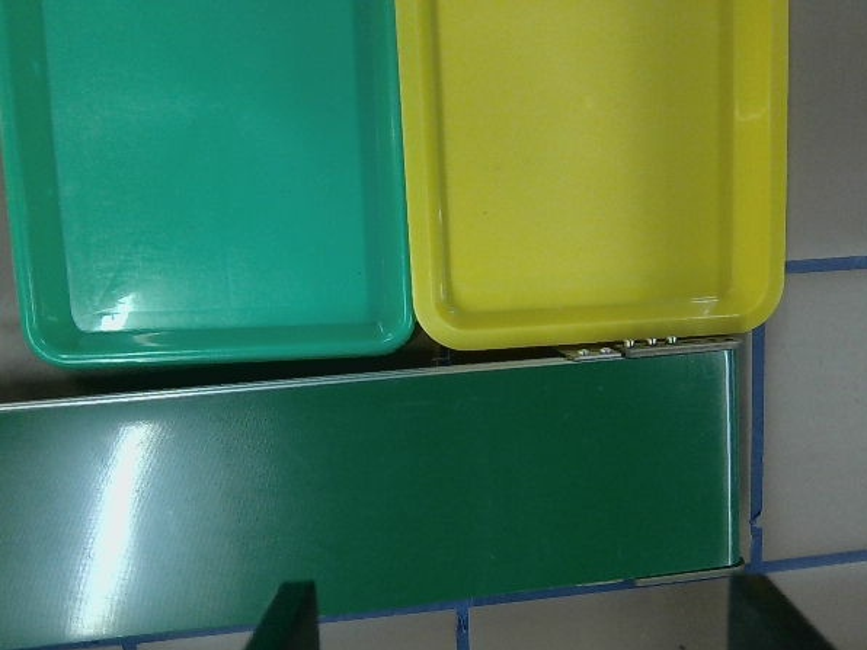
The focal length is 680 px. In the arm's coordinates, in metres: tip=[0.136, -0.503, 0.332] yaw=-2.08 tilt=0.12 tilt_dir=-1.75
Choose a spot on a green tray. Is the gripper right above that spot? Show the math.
Green tray: at (201, 149)
Where the gripper would land: (442, 412)
Gap right in the image ≈ -0.152 m
Gap up in the image ≈ 0.173 m
Image right, in the arm's axes = (cos(yaw), sin(yaw)) = (cos(-2.08), sin(-2.08)) = (-0.487, -0.873)
Image up, in the arm's axes = (-sin(yaw), cos(yaw)) = (0.873, -0.487)
Move = gap right × image right + gap up × image up = -0.152 × (-0.487, -0.873) + 0.173 × (0.873, -0.487) = (0.225, 0.048) m
Target = tip + move = (0.136, -0.503) + (0.225, 0.048) = (0.361, -0.455) m
Distance to move = √(0.225² + 0.048²) = 0.230 m
Lined up (within 0.02 m)? 0.230 ≥ 0.02, so no
